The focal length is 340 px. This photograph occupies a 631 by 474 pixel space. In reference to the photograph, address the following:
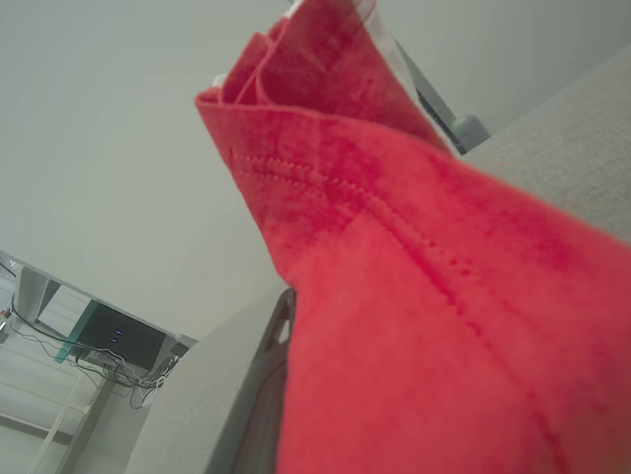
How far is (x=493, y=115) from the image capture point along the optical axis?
568 millimetres

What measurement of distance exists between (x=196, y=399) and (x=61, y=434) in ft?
7.087

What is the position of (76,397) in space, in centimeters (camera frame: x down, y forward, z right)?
(97.7, 193.3, -146.5)

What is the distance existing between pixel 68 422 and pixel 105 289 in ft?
4.928

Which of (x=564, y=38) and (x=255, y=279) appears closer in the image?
(x=564, y=38)

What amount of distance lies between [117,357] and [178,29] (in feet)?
5.084

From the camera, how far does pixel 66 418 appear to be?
1.855m

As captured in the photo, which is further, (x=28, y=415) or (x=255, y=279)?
(x=28, y=415)

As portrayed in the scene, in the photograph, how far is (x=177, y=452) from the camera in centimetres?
35.8

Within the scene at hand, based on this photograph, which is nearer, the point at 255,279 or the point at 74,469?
the point at 255,279

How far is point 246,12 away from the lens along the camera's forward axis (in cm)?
50.4

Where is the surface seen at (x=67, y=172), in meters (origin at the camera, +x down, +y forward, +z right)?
(-0.139, 0.720, -0.535)

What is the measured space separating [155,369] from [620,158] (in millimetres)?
1853

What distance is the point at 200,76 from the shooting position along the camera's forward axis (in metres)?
0.567

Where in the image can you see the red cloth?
[446, 300]

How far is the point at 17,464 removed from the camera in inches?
64.63

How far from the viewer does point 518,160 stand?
23.0 centimetres

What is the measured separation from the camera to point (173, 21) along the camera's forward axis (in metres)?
0.516
